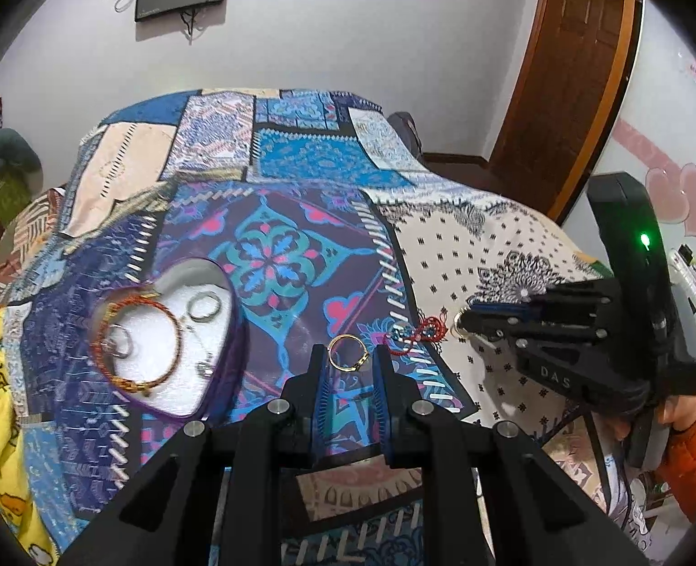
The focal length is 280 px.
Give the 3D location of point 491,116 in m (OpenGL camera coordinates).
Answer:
(1.085, 1.267, -1.634)

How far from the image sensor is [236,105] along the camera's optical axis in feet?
1.64

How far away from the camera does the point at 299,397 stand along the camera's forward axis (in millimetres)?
86

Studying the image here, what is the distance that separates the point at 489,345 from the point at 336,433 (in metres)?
0.14

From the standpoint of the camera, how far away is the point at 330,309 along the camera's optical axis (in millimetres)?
188

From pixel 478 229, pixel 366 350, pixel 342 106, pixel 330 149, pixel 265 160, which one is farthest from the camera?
pixel 342 106

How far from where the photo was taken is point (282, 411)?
7.5 centimetres

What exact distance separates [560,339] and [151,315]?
0.759ft

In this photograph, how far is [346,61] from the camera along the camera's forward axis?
3.538 ft

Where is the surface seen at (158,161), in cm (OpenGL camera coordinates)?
(-34.8, 22.2, -38.9)

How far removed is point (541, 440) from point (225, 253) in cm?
27.3

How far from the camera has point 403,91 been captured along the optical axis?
131.2 centimetres

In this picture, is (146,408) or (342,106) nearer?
(146,408)

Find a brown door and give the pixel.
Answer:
(565,82)

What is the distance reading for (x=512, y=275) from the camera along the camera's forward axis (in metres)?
0.23

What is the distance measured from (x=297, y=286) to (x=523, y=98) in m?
2.14

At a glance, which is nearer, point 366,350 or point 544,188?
point 366,350

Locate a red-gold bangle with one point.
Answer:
(133, 341)

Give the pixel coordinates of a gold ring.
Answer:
(348, 353)

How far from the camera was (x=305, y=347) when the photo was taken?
0.17 metres
